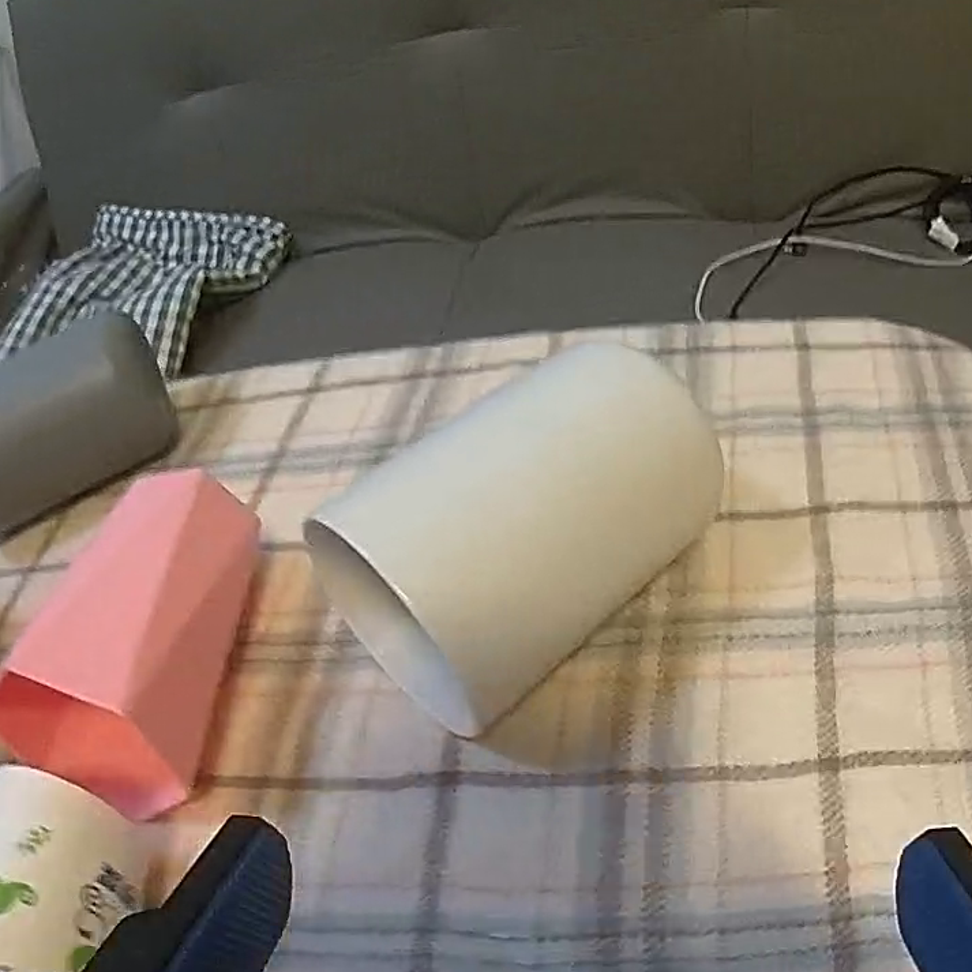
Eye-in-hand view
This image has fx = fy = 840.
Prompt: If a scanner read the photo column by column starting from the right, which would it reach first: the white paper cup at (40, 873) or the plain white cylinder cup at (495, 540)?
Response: the plain white cylinder cup

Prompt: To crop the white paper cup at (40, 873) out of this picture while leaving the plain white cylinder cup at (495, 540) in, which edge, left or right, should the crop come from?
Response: left

